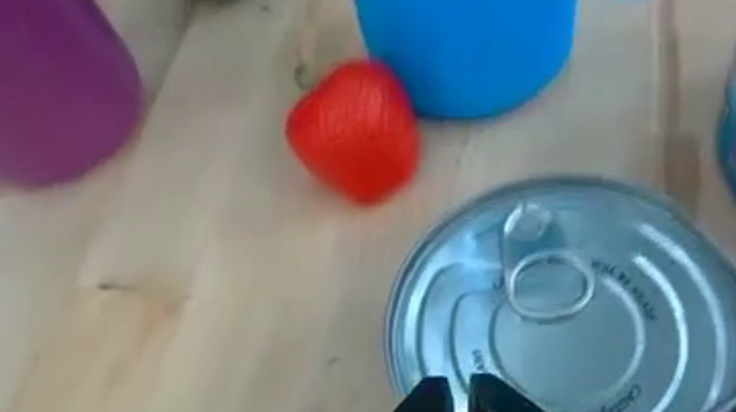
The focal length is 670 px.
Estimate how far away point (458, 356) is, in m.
0.16
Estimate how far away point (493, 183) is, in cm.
21.5
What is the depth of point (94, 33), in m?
0.22
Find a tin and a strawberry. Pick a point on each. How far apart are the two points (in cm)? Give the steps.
Tin: pixel (566, 291), depth: about 16.0 cm
Strawberry: pixel (350, 128), depth: about 19.8 cm
Difference in the image plane: about 7.4 cm
Depth difference = 19.8 - 16.0 = 3.8 cm
Straight-line distance = sqrt(difference in the image plane^2 + depth difference^2) = sqrt(7.4^2 + 3.8^2) = 8.3 cm
